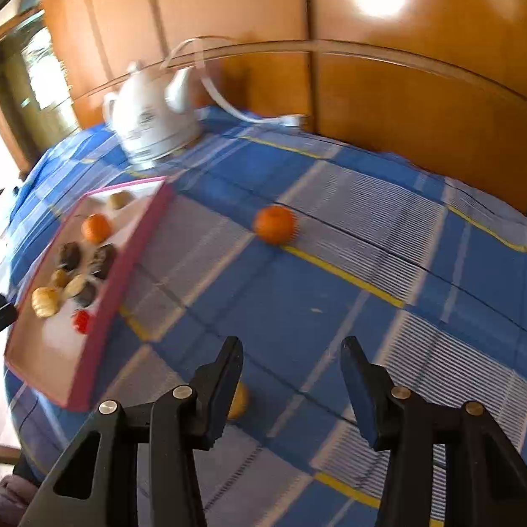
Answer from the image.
Input: Seen in the photo, is the tangerine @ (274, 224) positioned left or right of the white kettle?
Output: Right.
Input: Does the tangerine have a width above 3 cm?
Output: Yep.
Input: Picture-wise, does getting the tangerine to the white kettle require moving it down or up?
Output: Up.
